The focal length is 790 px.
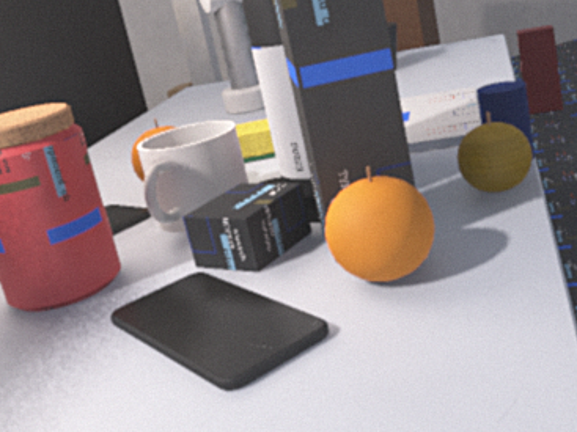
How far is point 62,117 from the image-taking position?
0.58 m

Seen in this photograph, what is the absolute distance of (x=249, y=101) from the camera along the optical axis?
3.784 ft

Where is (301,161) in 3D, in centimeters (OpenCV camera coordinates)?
(1.0, -4.5, 63.9)

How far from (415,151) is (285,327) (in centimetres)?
36.3

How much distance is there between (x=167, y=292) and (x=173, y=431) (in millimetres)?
163

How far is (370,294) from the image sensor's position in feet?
1.67

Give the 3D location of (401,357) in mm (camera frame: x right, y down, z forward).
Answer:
(62, 77, 429)

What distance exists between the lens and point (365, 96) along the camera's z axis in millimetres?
532

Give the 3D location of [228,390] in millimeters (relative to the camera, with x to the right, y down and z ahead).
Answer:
(-32, 94, 435)

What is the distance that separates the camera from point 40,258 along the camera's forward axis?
0.58 metres

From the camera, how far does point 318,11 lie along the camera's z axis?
0.51 meters

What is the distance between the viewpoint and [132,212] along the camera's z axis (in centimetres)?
77.0

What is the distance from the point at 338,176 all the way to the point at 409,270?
8.7cm

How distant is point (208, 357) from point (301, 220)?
0.619 feet

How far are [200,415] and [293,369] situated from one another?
5.6cm

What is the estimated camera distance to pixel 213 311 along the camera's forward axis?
51.7 cm

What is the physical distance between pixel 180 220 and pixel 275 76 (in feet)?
0.55

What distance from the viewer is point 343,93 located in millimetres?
529
